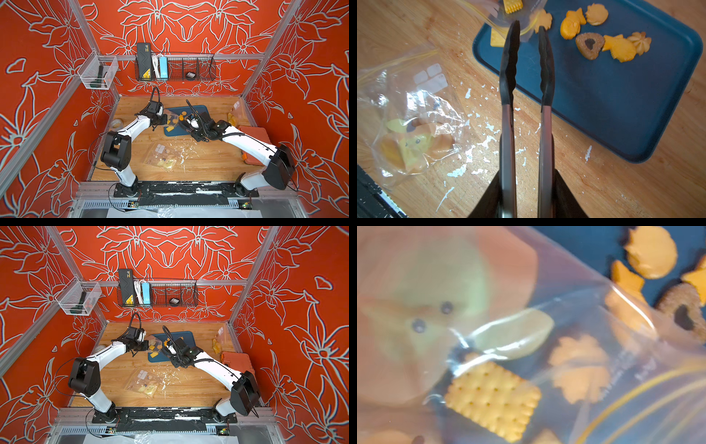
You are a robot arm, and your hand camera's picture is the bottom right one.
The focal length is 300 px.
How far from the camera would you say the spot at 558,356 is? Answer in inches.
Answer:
7.9 inches
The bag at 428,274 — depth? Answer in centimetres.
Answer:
18.5 centimetres
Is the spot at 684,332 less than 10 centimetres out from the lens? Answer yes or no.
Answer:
no
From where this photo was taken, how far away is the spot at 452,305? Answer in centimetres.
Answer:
18.5 centimetres
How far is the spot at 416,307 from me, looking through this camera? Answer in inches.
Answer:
7.1 inches
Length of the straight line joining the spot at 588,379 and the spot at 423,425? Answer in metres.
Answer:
0.109 metres
